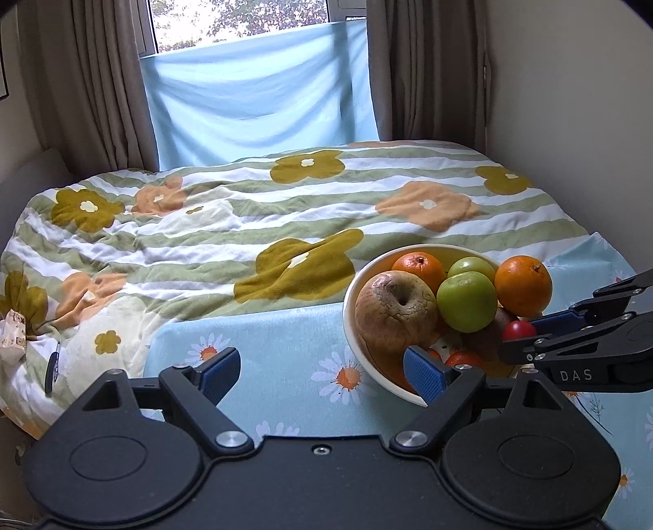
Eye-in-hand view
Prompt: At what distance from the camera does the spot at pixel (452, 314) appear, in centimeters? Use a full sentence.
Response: The camera is separated from the spot at pixel (452, 314) by 22.9 centimeters.

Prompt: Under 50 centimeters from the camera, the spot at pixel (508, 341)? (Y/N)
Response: Y.

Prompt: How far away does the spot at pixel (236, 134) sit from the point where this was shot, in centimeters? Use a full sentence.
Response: The spot at pixel (236, 134) is at a depth of 135.3 centimeters.

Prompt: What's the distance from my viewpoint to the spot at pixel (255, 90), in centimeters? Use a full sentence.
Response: From where the picture was taken, the spot at pixel (255, 90) is about 122.8 centimeters away.

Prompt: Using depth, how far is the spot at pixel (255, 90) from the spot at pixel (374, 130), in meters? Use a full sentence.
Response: Measured point to point, the spot at pixel (255, 90) and the spot at pixel (374, 130) are 0.639 meters apart.

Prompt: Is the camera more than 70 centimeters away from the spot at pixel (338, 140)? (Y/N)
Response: Y.

